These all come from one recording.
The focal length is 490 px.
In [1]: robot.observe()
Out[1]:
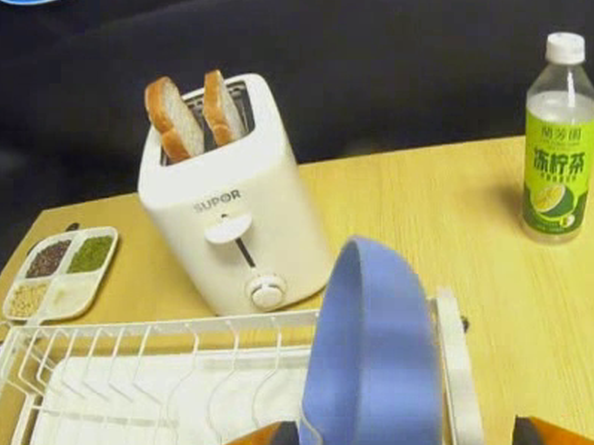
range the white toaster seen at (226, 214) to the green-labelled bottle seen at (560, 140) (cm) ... 25.4
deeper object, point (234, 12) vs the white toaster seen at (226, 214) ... point (234, 12)
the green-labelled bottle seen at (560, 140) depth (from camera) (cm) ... 32.3
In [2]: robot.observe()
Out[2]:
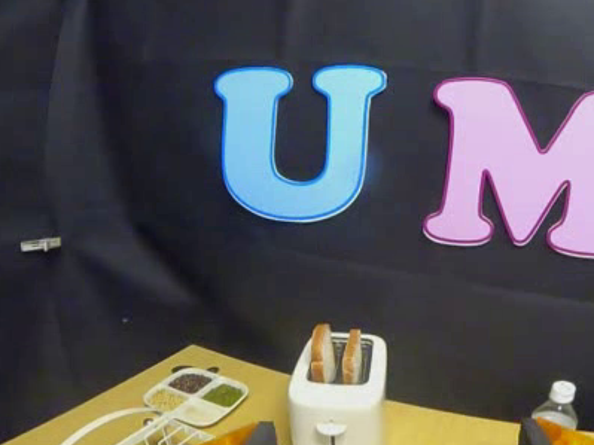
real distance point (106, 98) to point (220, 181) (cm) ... 39.1
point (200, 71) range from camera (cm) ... 90.5
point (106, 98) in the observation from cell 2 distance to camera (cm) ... 101.9
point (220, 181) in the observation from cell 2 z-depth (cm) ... 90.8
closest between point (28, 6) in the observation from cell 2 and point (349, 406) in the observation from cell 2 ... point (349, 406) in the observation from cell 2
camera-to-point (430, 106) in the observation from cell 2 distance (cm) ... 73.2
